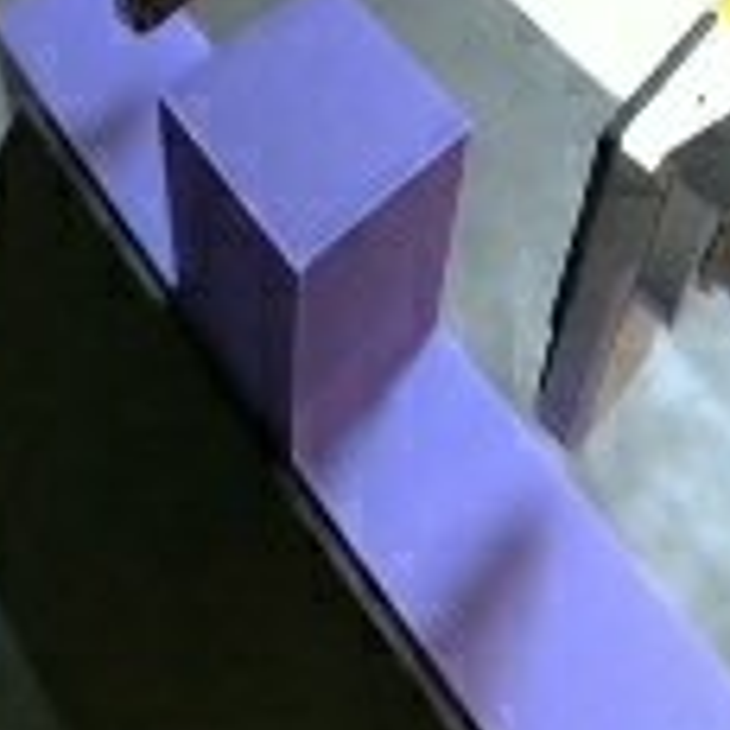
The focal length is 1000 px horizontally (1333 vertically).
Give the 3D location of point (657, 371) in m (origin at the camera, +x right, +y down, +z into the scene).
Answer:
(0.120, 0.002, 0.419)

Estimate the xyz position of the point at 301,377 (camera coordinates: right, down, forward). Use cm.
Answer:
(-0.9, 0.1, 13.5)

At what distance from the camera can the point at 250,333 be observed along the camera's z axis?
13.8 cm

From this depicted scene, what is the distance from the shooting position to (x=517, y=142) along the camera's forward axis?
0.472m

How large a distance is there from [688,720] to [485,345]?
0.283 metres

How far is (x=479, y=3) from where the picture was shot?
514mm

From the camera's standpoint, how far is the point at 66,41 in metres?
0.181

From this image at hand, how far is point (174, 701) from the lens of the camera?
0.482 ft

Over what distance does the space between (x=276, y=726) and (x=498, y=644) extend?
3.2 cm

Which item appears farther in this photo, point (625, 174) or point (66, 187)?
point (66, 187)

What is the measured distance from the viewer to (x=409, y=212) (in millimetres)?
132

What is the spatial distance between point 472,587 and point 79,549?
0.063 m

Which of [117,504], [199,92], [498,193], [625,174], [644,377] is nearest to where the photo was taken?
[625,174]

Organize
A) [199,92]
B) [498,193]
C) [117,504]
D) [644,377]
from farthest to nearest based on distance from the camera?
[498,193] → [644,377] → [117,504] → [199,92]

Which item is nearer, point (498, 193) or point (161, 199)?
point (161, 199)

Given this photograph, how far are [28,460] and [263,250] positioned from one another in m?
0.063

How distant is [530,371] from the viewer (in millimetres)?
411

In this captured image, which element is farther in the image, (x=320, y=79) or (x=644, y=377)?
(x=644, y=377)

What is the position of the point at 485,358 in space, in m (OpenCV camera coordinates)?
(0.049, -0.002, 0.412)

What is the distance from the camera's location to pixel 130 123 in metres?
0.174

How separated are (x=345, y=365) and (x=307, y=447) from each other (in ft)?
0.040

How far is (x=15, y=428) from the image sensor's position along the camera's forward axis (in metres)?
0.165

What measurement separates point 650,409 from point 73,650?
30.1 centimetres
